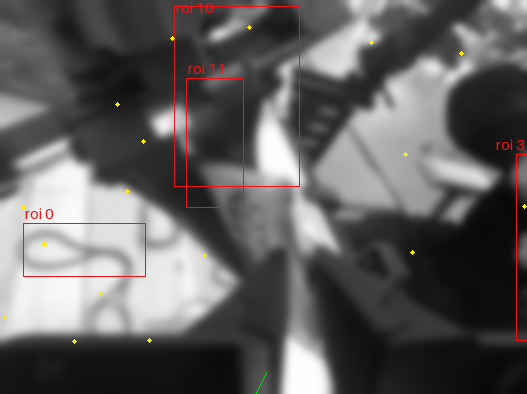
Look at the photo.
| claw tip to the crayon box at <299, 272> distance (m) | 0.004 |
